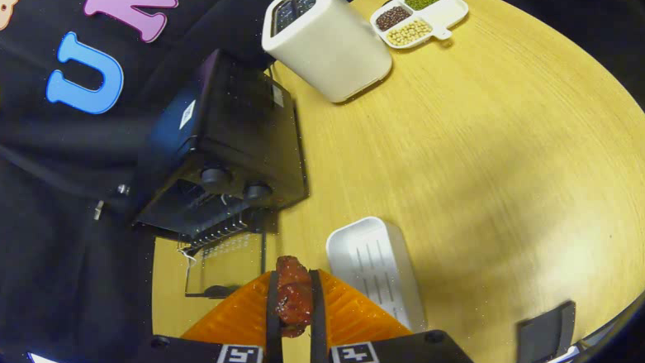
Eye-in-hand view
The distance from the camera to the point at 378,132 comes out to 354 mm.
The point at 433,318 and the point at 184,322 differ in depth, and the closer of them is the point at 433,318.
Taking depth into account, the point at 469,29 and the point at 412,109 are 184 mm apart.
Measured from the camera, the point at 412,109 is 330 mm away.
